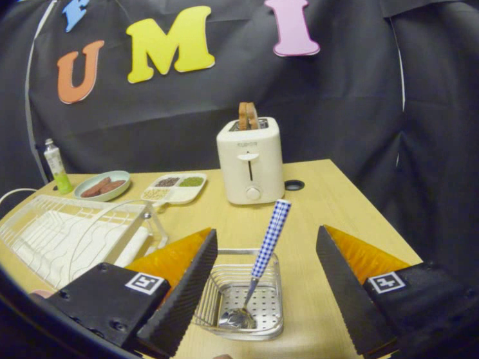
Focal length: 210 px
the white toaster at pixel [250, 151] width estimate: 4.4 inches.
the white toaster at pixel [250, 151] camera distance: 14.0 inches.
